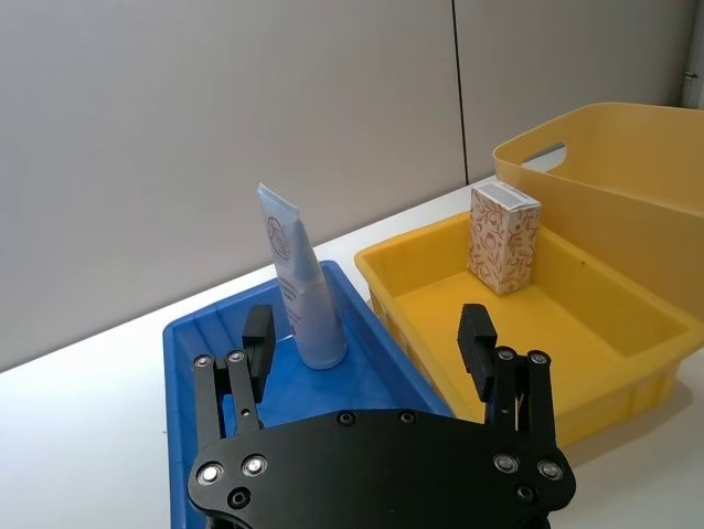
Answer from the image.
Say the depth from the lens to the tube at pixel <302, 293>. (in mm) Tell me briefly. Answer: It's about 322 mm away.
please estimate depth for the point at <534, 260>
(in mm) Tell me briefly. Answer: The camera is 411 mm from the point at <534, 260>.
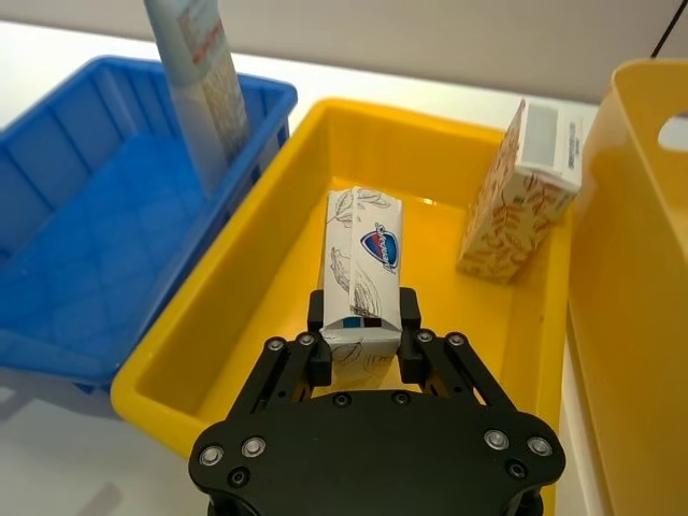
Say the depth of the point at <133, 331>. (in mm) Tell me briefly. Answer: It's about 187 mm away.
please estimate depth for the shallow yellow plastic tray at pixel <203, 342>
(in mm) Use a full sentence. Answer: The camera is 213 mm from the shallow yellow plastic tray at pixel <203, 342>.
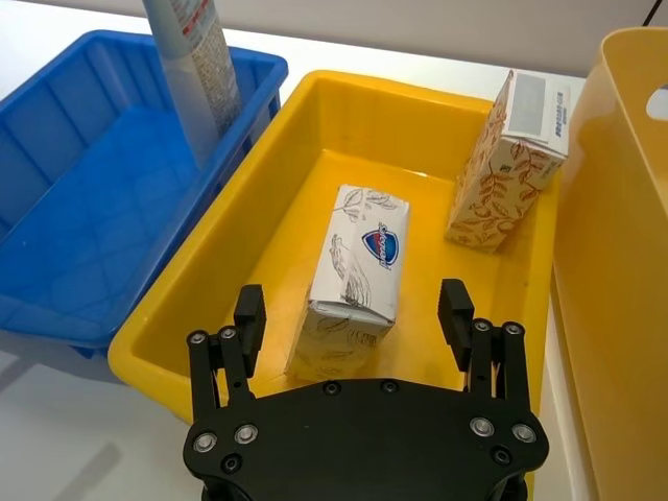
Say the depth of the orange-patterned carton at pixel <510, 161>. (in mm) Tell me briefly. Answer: It's about 209 mm away.
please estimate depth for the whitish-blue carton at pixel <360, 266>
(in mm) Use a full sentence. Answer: The camera is 153 mm from the whitish-blue carton at pixel <360, 266>.
